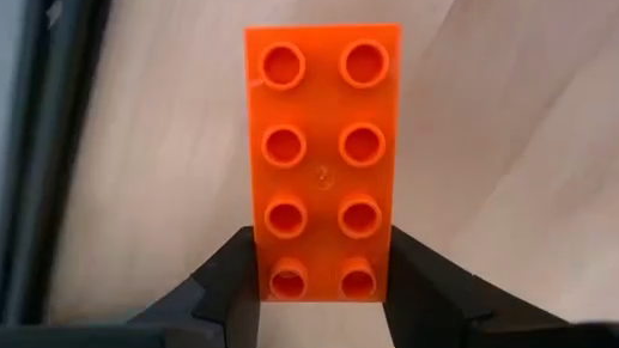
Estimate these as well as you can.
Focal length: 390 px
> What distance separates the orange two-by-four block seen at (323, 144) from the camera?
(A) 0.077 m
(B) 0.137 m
A
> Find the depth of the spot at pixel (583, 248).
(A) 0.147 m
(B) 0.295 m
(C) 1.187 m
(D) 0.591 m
A
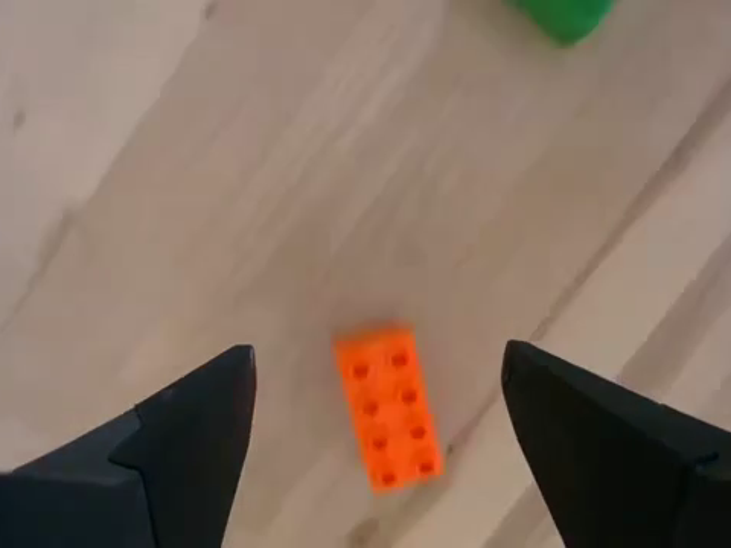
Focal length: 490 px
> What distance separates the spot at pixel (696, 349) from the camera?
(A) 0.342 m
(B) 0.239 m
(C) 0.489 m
B
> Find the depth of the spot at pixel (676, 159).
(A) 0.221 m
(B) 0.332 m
A
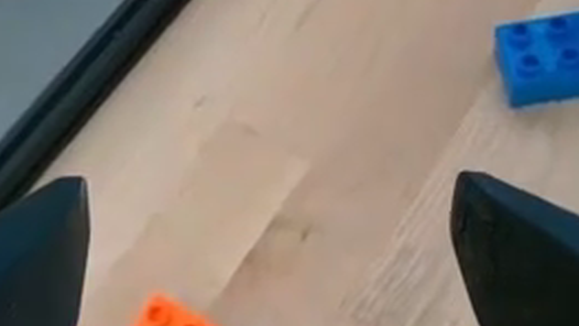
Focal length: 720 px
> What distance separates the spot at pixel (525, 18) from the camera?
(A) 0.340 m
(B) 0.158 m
A
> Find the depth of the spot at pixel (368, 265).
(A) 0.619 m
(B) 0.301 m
B
